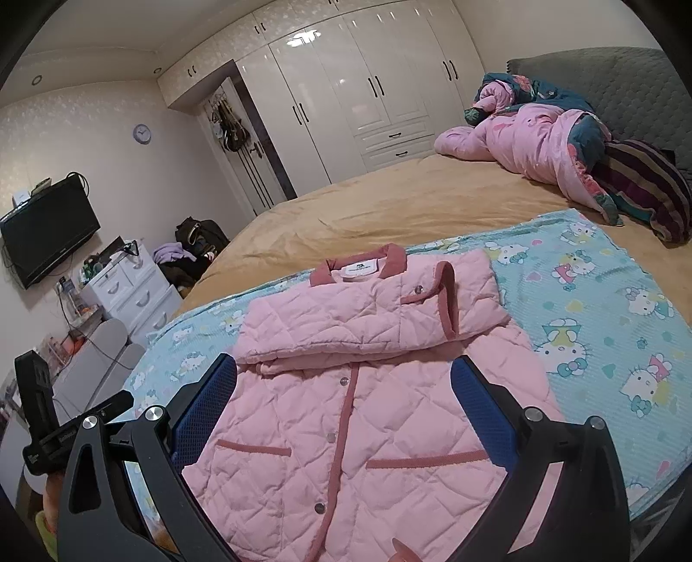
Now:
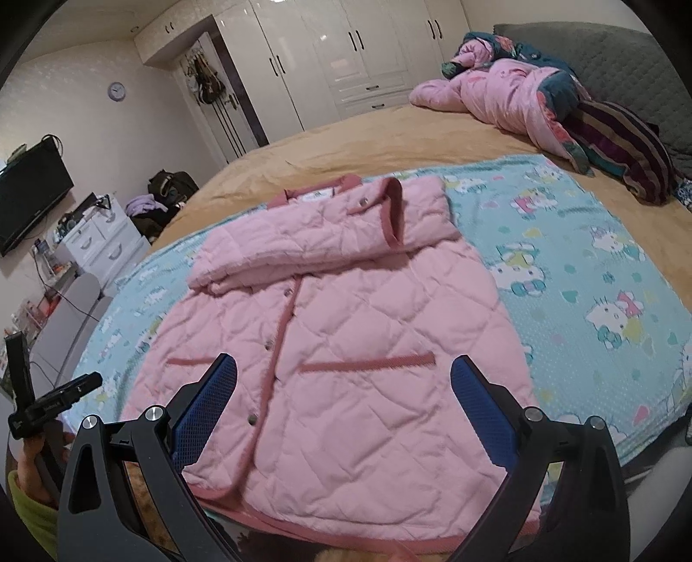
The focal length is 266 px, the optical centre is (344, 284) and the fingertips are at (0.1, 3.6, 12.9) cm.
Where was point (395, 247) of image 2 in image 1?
[451, 339]
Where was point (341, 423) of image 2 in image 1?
[411, 514]
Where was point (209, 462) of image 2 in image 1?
[275, 544]
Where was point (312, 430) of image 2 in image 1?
[383, 521]
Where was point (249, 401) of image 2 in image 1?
[316, 493]
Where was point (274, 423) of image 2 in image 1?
[345, 514]
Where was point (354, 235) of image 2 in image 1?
[411, 327]
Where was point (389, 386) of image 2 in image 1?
[454, 480]
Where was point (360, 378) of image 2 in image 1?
[427, 473]
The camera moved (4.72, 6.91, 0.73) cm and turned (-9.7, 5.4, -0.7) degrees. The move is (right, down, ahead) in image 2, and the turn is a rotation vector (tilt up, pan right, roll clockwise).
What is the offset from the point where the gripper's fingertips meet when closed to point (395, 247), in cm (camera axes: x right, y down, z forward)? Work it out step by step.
In image 1: (451, 339)
Lens distortion: too large to triangulate
Depth ≈ 35.4 cm
Right of the camera = (x − centre x) × depth ÷ focal length = (395 − 344) × 35.4 ÷ 266 = 6.8 cm
Down from the camera = (y − centre y) × depth ÷ focal length = (247 − 284) × 35.4 ÷ 266 = -4.9 cm
From the fingertips = (right, down, depth) − fingertips = (6.8, -4.9, 35.4) − (0.1, 3.6, 12.9) = (6.7, -8.5, 22.5) cm
Between the fingers? no
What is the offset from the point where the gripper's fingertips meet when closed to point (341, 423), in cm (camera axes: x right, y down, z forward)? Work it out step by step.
In image 1: (411, 514)
Lens distortion: too large to triangulate
Depth ≈ 21.4 cm
Right of the camera ≈ -0.3 cm
Down from the camera ≈ 12.4 cm
From the fingertips = (right, down, depth) − fingertips = (-0.3, 12.4, 21.4) − (0.1, 3.6, 12.9) = (-0.4, 8.8, 8.5) cm
Between the fingers? no
